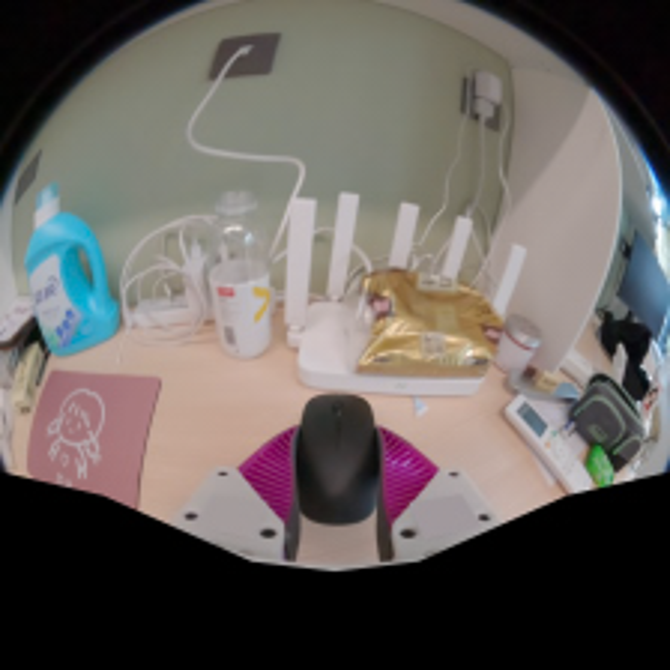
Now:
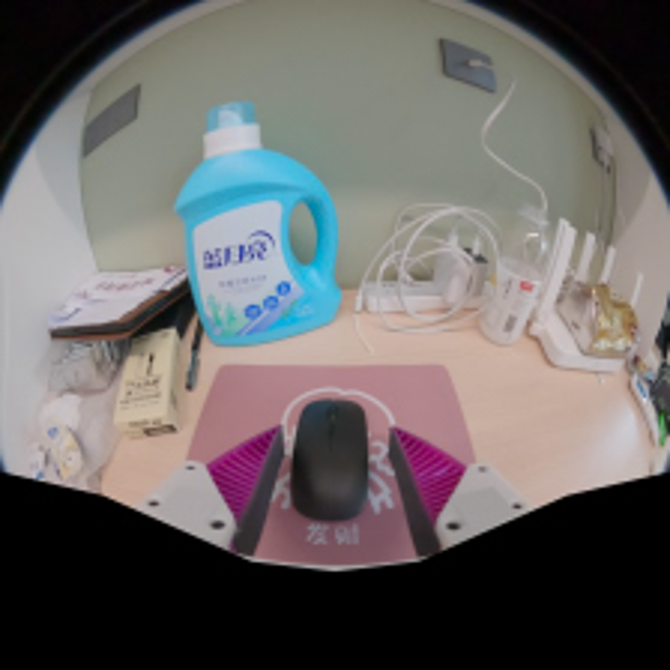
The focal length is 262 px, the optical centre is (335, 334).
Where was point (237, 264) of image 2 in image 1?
[45, 300]
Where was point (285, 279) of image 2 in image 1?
[69, 307]
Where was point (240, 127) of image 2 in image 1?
[49, 203]
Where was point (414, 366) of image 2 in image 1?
[137, 377]
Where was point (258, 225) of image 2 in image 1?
[50, 273]
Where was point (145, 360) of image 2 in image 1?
[22, 364]
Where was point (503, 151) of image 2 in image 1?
[270, 136]
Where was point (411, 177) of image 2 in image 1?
[166, 197]
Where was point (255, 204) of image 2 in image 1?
[48, 259]
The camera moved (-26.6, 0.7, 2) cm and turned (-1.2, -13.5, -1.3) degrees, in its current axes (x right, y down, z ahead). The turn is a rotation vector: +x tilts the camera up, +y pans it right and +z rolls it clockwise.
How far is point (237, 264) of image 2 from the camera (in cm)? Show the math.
Match in image 1: (45, 300)
Lens distortion: too large to triangulate
Depth by eye ≈ 24.3 cm
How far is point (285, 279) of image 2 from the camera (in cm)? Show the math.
Match in image 1: (69, 307)
Lens distortion: too large to triangulate
Depth by eye ≈ 27.1 cm
